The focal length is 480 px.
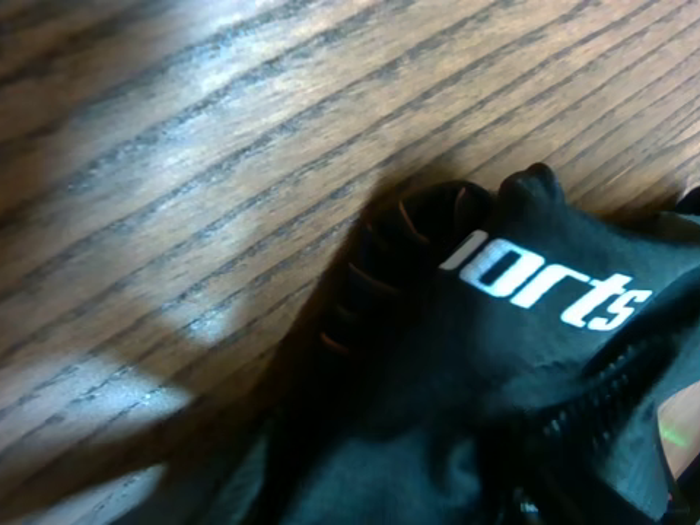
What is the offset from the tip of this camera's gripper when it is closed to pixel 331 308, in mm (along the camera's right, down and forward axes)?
(-12, -25, 1)

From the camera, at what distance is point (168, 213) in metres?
0.073

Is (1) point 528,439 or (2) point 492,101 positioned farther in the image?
(2) point 492,101

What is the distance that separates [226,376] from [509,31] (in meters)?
0.088

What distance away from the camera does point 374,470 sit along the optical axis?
79mm

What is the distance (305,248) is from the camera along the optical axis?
8.8cm

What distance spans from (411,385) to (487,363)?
0.042ft

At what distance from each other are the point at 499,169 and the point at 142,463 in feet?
0.309

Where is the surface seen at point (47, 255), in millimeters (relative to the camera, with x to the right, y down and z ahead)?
(-40, -1, 67)

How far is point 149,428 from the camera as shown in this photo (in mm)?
87

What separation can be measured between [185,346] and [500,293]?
53 mm

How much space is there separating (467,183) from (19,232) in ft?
0.245

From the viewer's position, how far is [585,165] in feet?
0.410

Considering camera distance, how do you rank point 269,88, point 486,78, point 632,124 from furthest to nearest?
point 632,124 > point 486,78 > point 269,88

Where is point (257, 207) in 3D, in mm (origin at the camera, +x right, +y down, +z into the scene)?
(-15, -9, 80)

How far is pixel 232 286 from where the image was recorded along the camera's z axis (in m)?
0.084

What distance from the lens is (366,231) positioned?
0.306ft

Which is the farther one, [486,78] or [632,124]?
[632,124]

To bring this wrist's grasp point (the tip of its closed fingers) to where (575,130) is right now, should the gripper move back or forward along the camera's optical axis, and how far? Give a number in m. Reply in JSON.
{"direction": "forward", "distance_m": 0.022}

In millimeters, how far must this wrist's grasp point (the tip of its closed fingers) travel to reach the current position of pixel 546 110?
81

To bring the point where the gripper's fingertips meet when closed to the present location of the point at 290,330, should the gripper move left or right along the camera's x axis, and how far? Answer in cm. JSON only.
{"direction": "left", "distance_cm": 2.0}

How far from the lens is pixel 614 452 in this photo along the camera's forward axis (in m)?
0.083

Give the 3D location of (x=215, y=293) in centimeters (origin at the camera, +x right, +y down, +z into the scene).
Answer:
(-2.3, 0.5, 8.3)

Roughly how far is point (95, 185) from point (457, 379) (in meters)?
0.059

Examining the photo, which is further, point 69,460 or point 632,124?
point 632,124

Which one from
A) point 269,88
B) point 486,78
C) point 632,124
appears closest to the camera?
point 269,88

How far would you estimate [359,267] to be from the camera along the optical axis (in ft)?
0.306
